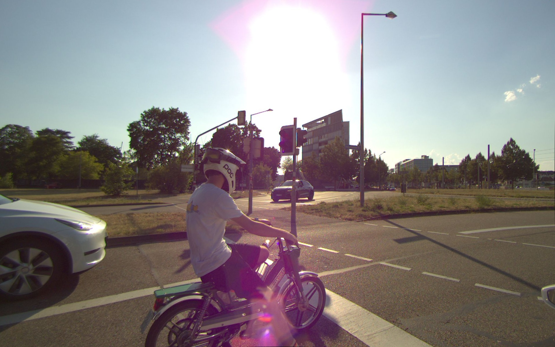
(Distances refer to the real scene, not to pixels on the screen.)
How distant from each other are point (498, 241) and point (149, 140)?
78.1 m

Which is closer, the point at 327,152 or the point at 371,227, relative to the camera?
the point at 371,227

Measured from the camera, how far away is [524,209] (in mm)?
13837

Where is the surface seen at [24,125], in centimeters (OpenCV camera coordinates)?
(-6650, -1247, 7415)

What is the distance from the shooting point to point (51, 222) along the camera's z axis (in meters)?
3.52

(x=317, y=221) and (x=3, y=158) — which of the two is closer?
(x=317, y=221)

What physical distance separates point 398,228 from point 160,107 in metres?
73.2

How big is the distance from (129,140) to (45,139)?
19.1 m

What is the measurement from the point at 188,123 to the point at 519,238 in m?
73.8

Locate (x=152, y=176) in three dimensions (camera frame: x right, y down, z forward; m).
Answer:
(-13.55, 0.13, 30.27)

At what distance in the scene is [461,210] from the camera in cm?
1315

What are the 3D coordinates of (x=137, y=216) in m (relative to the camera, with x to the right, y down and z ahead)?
(-4.74, 1.29, 9.47)

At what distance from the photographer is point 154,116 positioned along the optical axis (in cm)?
6857

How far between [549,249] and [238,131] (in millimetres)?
65029

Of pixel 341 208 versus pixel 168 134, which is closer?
pixel 341 208

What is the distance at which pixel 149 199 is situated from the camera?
2083 centimetres

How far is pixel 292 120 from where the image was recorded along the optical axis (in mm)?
9889

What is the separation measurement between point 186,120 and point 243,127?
720 inches

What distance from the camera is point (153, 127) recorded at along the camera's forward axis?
68673 mm

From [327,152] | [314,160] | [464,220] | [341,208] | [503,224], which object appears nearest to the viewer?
[503,224]

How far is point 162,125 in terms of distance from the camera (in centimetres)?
7333

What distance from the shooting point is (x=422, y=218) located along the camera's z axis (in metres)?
10.4

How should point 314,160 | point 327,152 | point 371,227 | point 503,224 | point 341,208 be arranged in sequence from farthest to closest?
1. point 327,152
2. point 314,160
3. point 341,208
4. point 503,224
5. point 371,227
